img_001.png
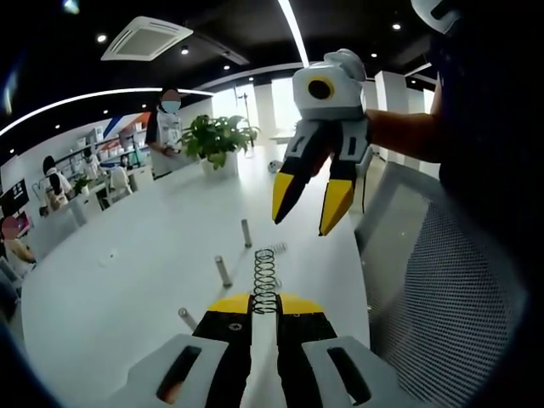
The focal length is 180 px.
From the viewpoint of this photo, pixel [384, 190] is 0.293 m away.
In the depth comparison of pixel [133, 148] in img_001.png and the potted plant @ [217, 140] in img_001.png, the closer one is the potted plant @ [217, 140] in img_001.png.
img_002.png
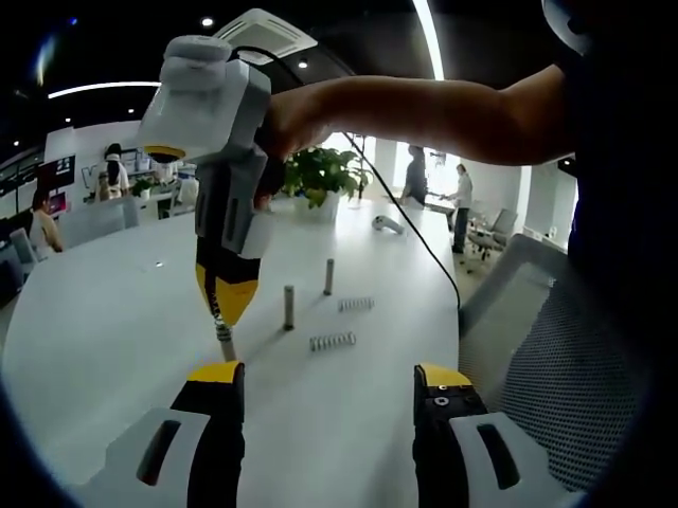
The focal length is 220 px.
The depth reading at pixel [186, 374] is 0.174 m.
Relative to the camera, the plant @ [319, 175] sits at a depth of 0.802 m.
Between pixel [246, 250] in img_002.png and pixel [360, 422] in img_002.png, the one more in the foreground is pixel [246, 250] in img_002.png.
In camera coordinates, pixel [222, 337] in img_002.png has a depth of 0.172 m.
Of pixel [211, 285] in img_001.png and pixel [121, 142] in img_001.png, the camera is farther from pixel [121, 142] in img_001.png.
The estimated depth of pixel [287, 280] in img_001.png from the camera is 0.265 m.
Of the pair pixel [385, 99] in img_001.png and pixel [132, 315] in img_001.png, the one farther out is pixel [385, 99] in img_001.png.
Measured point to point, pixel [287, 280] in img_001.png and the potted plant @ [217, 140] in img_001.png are 0.697 m apart.
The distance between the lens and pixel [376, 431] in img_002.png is 0.147 m.
